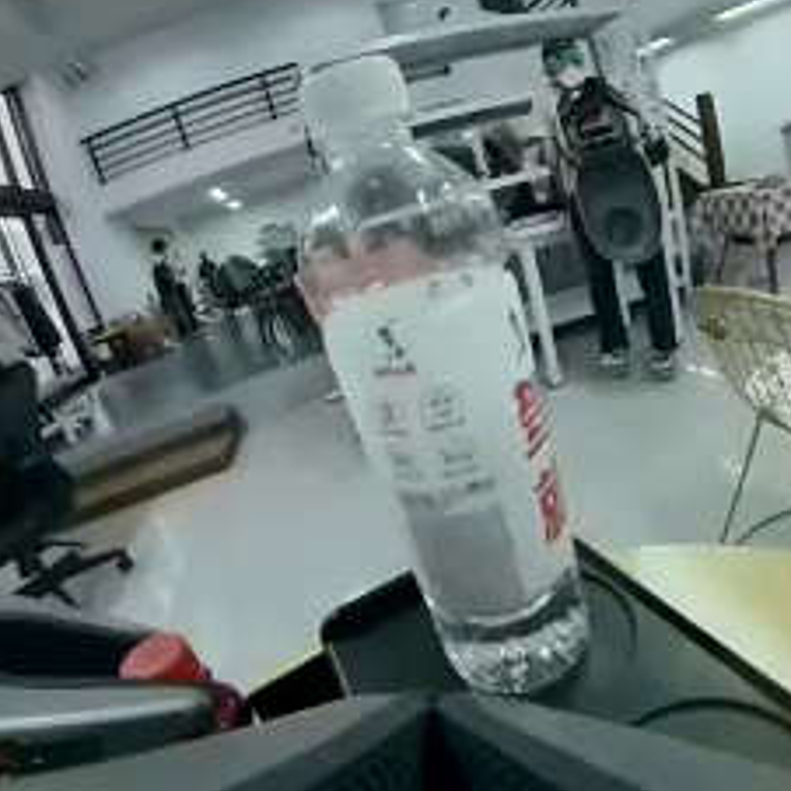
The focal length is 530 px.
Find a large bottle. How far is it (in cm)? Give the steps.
Position in the image: (446, 414)
Edge pixels: (345, 399), (529, 353)
Span in the image = sqrt((529 - 345)^2 + (399 - 353)^2) = 190 px
Physical span ≈ 5.7 cm
Depth = focal length * physical span / span in the image = 530 * 5.7 / 190 = 15.9 cm
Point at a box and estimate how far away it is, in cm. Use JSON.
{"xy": [726, 680], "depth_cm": 17.7}
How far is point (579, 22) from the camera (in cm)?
263.4
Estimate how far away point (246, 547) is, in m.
2.08
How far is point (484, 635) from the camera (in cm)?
19.6
